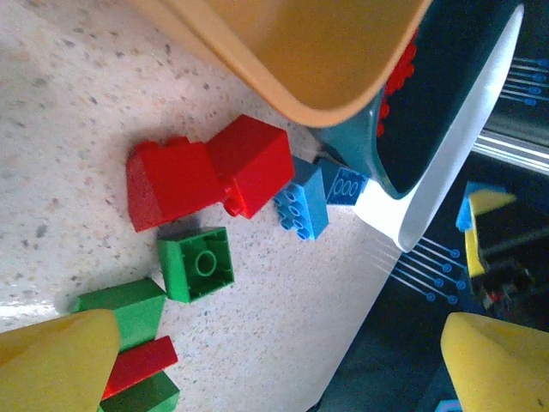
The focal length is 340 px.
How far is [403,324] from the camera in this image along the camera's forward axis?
74.7cm

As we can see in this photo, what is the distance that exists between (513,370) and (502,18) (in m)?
0.304

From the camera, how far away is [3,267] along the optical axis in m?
0.122

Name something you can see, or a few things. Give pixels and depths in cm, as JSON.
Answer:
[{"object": "green brick", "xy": [197, 262], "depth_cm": 17.4}]

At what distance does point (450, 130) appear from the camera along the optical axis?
42.0 centimetres

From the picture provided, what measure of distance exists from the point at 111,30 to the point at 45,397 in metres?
0.112

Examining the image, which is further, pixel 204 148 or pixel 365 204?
pixel 365 204

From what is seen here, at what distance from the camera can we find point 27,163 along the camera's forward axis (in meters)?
0.113

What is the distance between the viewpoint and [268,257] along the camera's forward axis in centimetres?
27.4

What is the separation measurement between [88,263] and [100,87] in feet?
0.253

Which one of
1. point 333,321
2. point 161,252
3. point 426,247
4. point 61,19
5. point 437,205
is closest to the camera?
point 61,19

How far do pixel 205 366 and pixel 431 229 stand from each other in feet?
2.152

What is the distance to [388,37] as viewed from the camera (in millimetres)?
131

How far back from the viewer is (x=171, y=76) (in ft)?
0.459

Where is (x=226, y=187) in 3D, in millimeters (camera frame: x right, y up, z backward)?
(-22, 8, -155)

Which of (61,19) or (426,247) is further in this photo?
(426,247)

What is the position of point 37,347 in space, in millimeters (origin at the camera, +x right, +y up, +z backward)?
(-49, -30, -69)

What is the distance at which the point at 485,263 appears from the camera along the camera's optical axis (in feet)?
0.917
